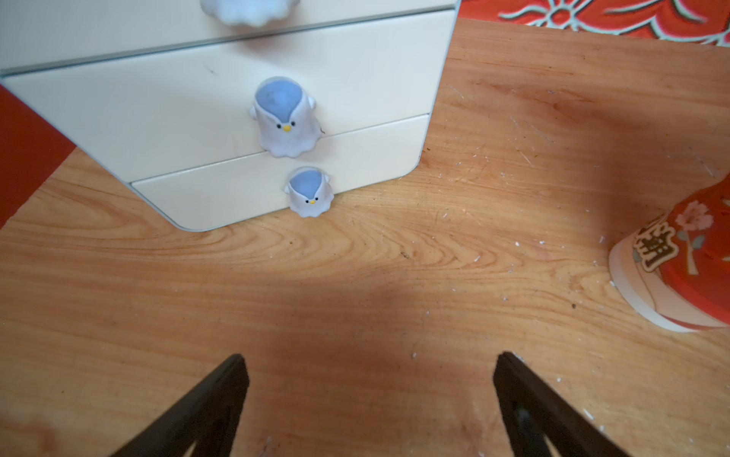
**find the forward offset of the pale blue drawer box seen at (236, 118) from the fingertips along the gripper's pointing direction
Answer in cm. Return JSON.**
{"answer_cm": 6.4}

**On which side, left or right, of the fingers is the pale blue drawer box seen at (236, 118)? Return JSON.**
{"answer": "left"}

